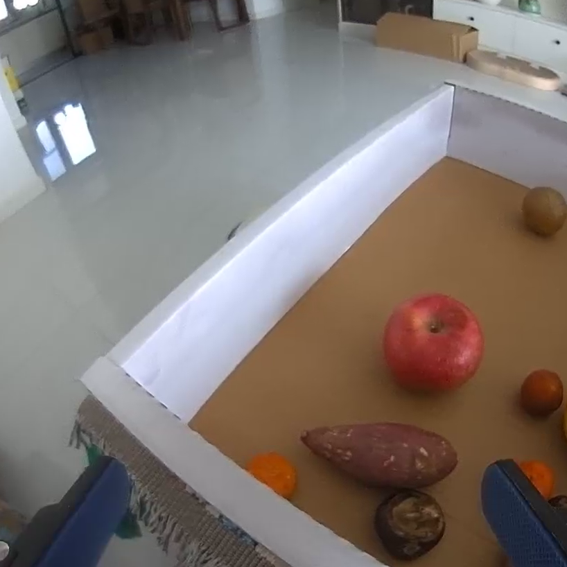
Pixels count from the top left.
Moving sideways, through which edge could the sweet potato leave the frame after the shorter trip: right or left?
right
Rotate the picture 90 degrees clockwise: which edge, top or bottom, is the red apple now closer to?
bottom
